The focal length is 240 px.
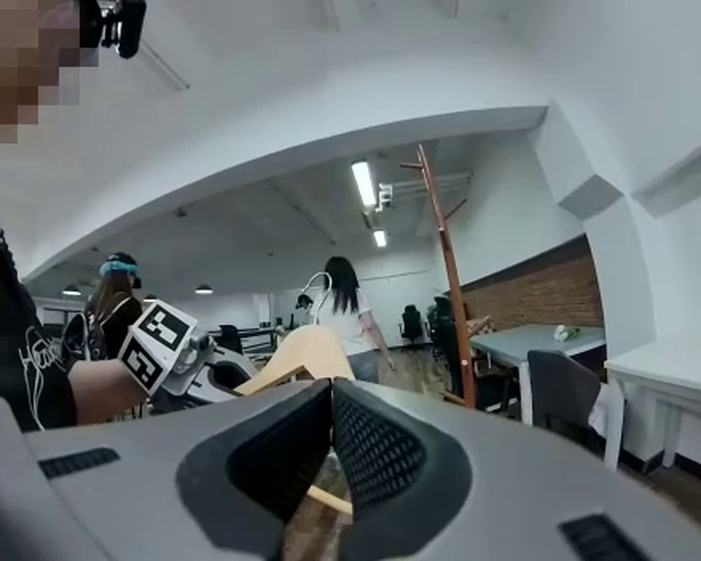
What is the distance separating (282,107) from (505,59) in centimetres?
156.8

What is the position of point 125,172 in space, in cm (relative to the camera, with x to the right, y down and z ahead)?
(-221.0, -101.0, 165.7)

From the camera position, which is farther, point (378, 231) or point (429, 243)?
point (429, 243)

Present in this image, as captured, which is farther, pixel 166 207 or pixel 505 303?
pixel 505 303

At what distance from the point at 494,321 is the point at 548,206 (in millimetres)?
2280

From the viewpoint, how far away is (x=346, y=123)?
48.47 inches

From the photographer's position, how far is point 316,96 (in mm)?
1303

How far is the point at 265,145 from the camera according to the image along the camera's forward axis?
132.5 centimetres

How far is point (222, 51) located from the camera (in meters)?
1.430

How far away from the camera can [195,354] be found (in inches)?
11.13

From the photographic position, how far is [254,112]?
1393 millimetres

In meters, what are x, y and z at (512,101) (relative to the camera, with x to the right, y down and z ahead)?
(0.976, -1.027, 1.051)

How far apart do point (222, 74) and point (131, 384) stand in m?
2.506

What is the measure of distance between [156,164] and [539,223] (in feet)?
11.046

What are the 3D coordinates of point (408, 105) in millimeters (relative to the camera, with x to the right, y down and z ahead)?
(350, -999, 1169)

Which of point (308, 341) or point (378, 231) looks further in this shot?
point (378, 231)

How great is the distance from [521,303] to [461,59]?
8.397 feet

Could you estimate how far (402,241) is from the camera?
6430 mm

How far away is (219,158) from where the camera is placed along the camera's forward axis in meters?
1.396

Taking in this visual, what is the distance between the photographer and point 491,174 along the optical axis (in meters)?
2.460

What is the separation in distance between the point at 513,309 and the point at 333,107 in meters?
3.009

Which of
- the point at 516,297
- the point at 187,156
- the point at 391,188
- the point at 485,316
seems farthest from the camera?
the point at 485,316

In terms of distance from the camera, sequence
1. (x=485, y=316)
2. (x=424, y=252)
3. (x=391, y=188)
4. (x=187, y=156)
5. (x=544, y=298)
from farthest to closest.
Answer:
(x=424, y=252) → (x=485, y=316) → (x=391, y=188) → (x=544, y=298) → (x=187, y=156)
